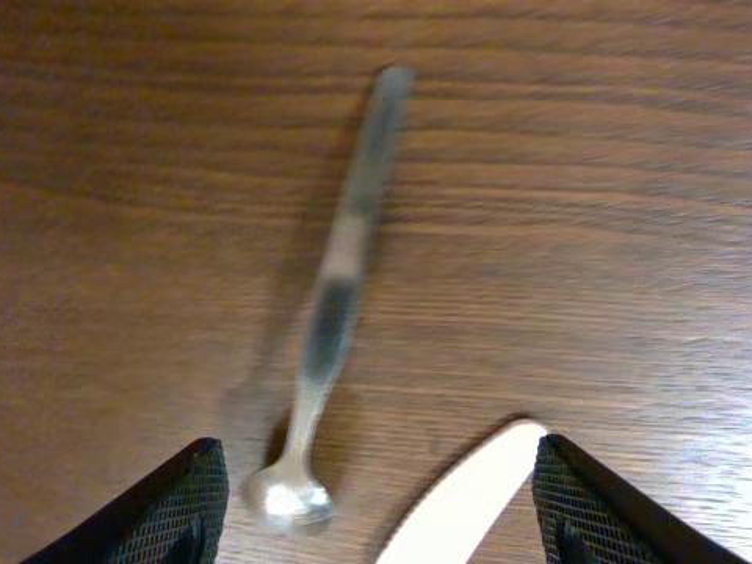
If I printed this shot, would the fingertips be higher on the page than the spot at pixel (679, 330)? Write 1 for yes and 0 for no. 0
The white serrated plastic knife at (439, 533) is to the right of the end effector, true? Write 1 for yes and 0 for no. 1
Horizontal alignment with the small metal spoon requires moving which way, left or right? left
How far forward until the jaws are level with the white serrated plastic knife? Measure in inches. 1.4
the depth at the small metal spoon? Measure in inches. 6.3
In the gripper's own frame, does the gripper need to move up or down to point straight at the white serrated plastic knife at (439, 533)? down
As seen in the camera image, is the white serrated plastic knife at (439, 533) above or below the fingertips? below
